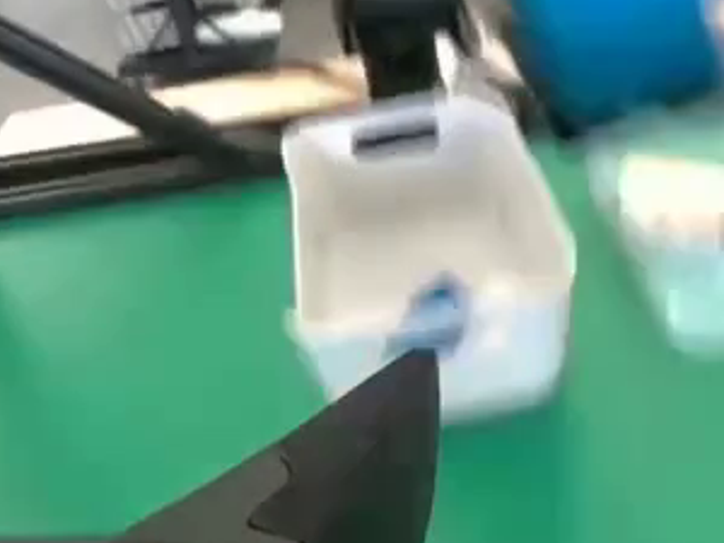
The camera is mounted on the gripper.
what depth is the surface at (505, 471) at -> 367 millimeters
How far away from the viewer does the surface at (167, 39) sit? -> 2600 millimeters
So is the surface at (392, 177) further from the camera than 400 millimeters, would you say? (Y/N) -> Y
